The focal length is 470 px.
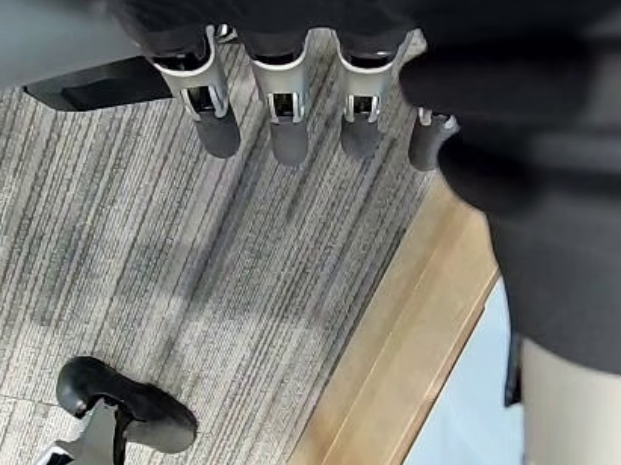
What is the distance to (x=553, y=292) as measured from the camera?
60 millimetres

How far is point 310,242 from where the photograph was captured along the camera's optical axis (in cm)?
59.6

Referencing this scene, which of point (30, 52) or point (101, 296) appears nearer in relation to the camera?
point (30, 52)

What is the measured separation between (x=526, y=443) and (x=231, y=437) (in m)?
0.62

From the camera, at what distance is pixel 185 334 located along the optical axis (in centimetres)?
58.9

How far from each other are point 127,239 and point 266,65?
18.24 inches

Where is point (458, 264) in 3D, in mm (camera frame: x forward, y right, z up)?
(493, 156, -35)

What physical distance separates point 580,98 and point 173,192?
0.54 meters

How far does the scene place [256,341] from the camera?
61.0 centimetres

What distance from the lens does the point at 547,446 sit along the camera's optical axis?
2.80 inches

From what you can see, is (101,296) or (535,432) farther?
(101,296)

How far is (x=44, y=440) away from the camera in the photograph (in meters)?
0.58

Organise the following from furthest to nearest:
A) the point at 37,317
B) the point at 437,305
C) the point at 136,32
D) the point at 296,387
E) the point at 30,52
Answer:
the point at 296,387 → the point at 37,317 → the point at 437,305 → the point at 30,52 → the point at 136,32

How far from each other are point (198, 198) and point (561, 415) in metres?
0.52

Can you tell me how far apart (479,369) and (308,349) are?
266 millimetres

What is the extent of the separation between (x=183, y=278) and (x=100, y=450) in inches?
7.99

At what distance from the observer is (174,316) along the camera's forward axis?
58.1 cm

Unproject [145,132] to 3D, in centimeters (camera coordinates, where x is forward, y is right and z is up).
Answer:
(53.7, -18.5, 11.2)

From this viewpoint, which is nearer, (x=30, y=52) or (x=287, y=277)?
(x=30, y=52)

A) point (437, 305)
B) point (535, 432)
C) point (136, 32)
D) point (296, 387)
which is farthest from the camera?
point (296, 387)

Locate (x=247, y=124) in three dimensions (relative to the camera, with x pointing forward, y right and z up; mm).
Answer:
(554, -74, 125)

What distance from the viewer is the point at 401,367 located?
1.663ft

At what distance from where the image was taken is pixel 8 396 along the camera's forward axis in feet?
1.86
